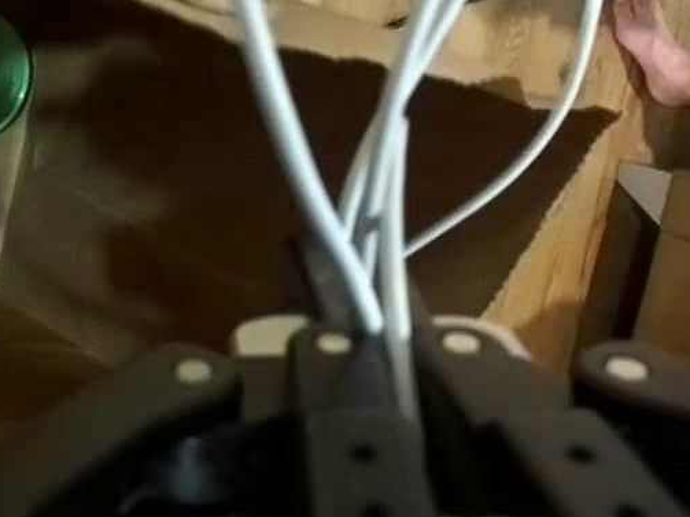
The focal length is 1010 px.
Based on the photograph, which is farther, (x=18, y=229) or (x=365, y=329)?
(x=18, y=229)

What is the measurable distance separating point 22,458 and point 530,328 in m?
1.584

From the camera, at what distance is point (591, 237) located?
1674 millimetres

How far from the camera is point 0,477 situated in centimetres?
9.8

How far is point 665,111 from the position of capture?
1.678m

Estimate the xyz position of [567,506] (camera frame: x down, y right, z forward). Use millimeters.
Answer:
(22, 19, 96)

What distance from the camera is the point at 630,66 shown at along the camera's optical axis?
63.14 inches

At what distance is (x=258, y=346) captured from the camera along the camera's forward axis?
14.0cm

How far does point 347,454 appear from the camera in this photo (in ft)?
0.329

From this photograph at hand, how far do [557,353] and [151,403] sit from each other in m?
1.640

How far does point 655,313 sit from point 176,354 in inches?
65.24

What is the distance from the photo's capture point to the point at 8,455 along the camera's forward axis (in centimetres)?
10.2

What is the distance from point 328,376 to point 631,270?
1.696m

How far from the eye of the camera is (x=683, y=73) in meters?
1.617

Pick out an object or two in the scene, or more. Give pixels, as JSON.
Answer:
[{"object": "white cable", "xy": [275, 71]}]

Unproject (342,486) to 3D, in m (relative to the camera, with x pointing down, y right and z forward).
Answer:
(0.021, -0.001, 0.095)
